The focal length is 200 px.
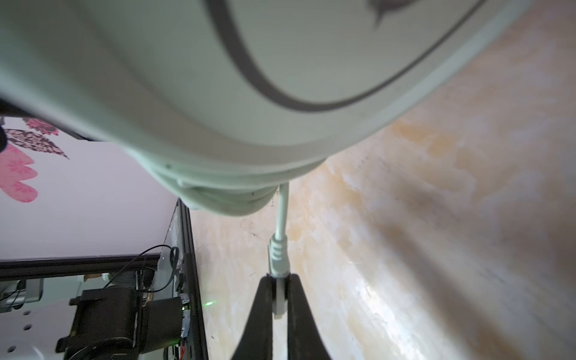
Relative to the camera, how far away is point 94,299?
262 mm

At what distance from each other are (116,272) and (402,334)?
75.3cm

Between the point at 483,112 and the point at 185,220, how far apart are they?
52.1 cm

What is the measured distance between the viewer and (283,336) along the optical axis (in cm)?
17.1

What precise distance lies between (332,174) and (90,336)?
0.322 meters

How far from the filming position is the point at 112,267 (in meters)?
0.582

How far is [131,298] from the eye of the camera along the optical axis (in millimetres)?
282

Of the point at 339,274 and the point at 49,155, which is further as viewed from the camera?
the point at 49,155

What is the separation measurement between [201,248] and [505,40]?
40.8 cm

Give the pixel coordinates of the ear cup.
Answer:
[218, 93]

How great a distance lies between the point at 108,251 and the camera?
58.1cm

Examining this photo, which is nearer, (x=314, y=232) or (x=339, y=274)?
(x=339, y=274)

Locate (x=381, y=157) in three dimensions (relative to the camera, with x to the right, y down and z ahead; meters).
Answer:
(0.065, -0.008, 0.129)

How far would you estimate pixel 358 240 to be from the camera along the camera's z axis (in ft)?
0.433

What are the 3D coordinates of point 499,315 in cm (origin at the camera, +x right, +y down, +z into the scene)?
(8.7, 5.4, 8.1)

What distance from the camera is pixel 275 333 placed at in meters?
0.178

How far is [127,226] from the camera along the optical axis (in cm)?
56.8

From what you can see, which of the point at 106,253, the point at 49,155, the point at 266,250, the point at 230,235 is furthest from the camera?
the point at 106,253
